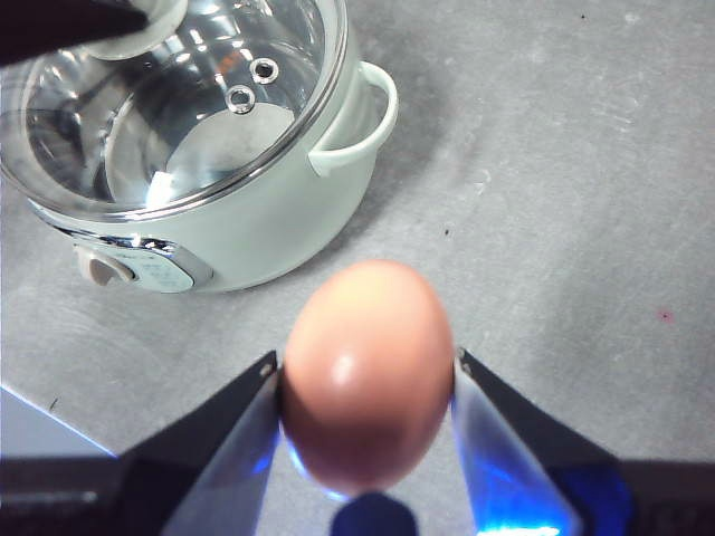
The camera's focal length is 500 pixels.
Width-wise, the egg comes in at 4 cm.
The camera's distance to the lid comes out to 42 cm.
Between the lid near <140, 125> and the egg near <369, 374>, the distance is 39 cm.
